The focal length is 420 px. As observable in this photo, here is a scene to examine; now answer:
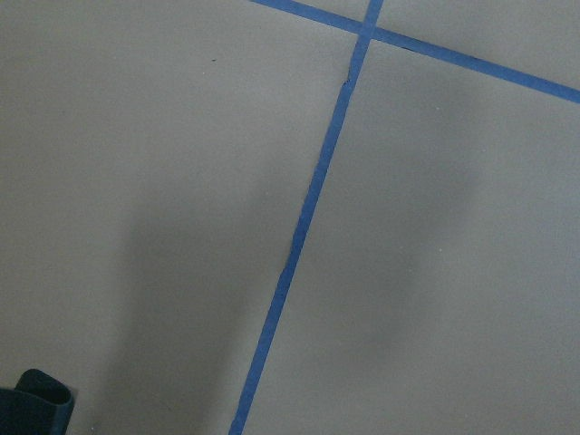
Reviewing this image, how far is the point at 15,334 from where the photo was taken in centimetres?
34.0

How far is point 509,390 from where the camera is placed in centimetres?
33.3

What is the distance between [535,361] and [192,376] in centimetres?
27.4

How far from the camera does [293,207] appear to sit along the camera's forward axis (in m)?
0.338

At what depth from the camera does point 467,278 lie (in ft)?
1.099

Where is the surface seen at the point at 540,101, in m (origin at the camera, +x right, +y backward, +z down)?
(0.200, -0.336, -0.092)

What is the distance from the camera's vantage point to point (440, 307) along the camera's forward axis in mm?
335

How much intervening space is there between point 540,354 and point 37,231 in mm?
417

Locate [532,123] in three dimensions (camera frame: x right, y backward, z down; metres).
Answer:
(0.194, -0.336, -0.074)

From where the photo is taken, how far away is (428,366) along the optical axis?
334 mm

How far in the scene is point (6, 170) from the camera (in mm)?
342

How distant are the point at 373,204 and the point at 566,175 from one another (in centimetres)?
15.6

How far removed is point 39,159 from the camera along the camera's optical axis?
0.342 meters

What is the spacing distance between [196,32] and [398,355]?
0.308 m

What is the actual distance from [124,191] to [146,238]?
0.042 meters

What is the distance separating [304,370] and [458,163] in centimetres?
20.6

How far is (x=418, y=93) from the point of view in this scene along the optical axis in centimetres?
33.8

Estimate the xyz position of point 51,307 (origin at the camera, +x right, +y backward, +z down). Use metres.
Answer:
(-0.195, -0.340, 0.074)
